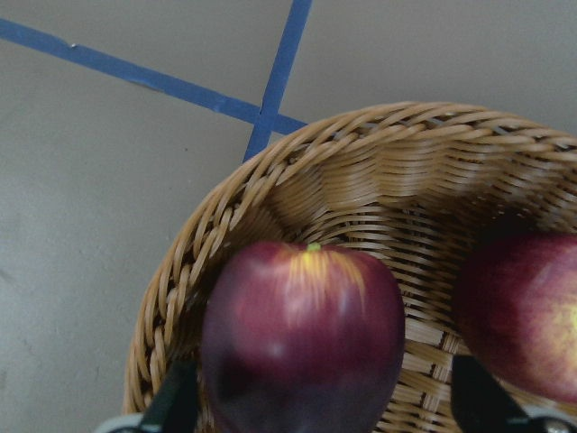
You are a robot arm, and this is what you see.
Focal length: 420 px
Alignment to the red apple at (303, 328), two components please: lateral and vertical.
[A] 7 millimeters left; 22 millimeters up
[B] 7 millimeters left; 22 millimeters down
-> A
